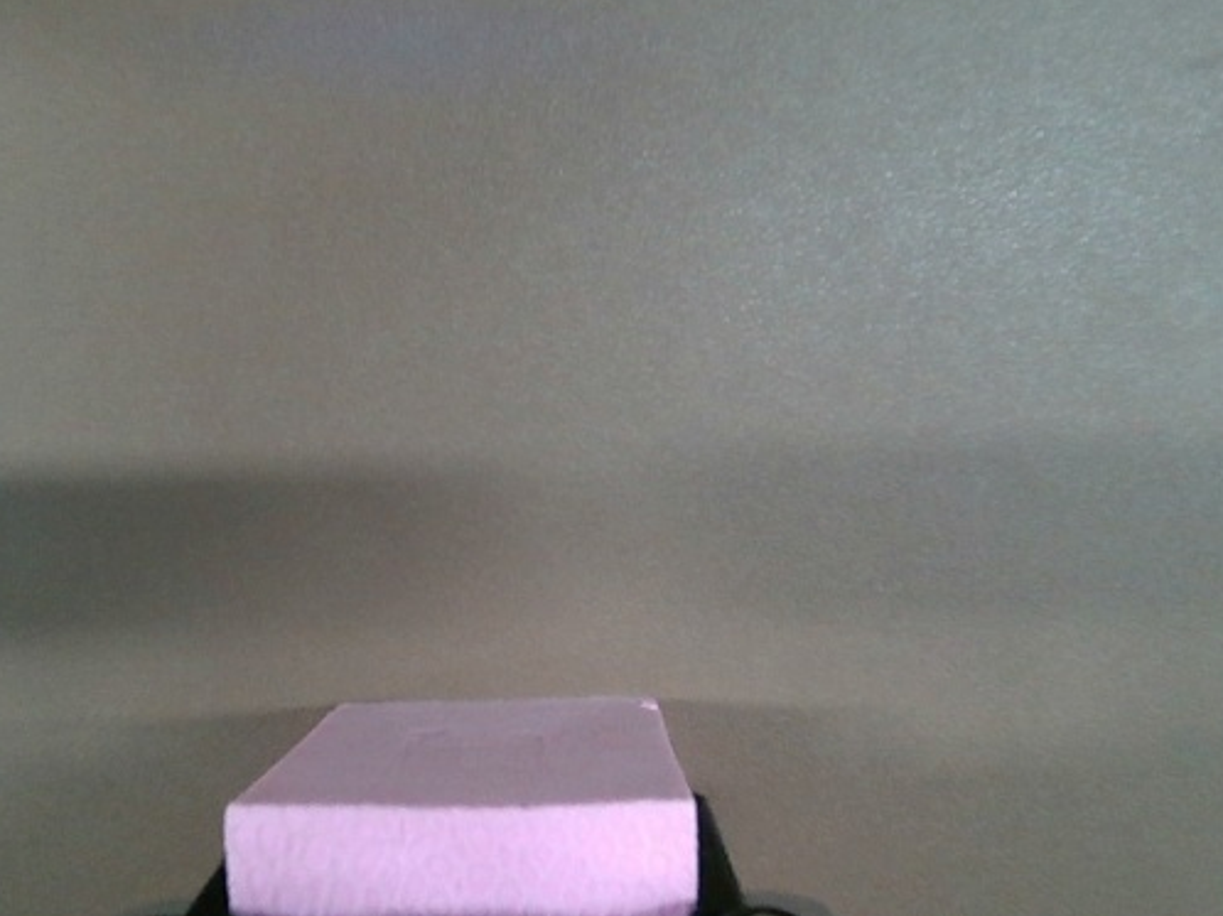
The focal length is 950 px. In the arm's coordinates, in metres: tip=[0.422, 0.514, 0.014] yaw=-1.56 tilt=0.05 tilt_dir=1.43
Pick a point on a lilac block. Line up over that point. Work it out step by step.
Lilac block: at (465, 806)
Going straight down, the gripper lands at: (486, 831)
Error right in the picture: about 0.002 m
Error up in the picture: about 0.027 m
Picture right, in the arm's axes = (cos(yaw), sin(yaw)) = (cos(-1.56), sin(-1.56)) = (0.011, -1.000)
Picture up, in the arm's axes = (-sin(yaw), cos(yaw)) = (1.000, 0.011)
Move = error right * picture right + error up * picture up = 0.002 * (0.011, -1.000) + 0.027 * (1.000, 0.011) = (0.027, -0.002) m
New position = tip + move = (0.422, 0.514) + (0.027, -0.002) = (0.449, 0.512) m
Distance to move = sqrt(0.027^2 + (-0.002)^2) = 0.027 m
Lined up already (within 0.02 m)? 0.027 >= 0.02, so no
